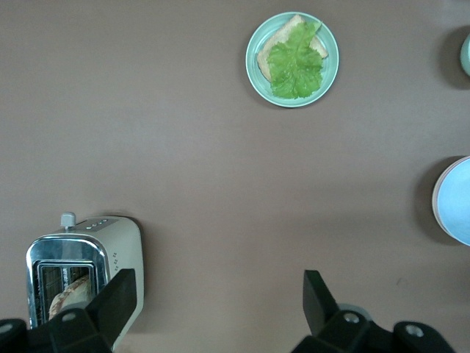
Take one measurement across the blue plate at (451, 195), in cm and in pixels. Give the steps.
Actual size ≈ 15.4 cm
Opposite edges: (451, 165), (451, 235)
Size in pixels = 235 − 165 = 70 px
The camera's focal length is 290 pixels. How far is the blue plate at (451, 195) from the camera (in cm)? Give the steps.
Depth = focal length × actual size ÷ size in pixels = 290 × 15.4 ÷ 70 = 63.8 cm
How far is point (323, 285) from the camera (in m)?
0.132
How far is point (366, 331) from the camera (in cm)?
9.8
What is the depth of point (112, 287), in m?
0.128
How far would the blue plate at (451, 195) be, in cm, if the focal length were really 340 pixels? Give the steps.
Depth = focal length × actual size ÷ size in pixels = 340 × 15.4 ÷ 70 = 74.8 cm
